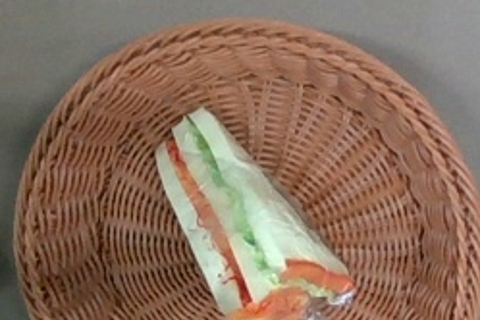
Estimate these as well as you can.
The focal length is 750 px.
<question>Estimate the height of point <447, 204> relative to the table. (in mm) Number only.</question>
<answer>51</answer>
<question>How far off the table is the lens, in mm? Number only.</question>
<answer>495</answer>
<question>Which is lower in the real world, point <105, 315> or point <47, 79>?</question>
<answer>point <47, 79></answer>
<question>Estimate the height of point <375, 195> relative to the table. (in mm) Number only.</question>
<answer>16</answer>
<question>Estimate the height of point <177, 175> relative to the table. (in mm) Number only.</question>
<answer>54</answer>
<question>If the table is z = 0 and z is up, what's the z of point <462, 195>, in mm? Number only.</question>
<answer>57</answer>
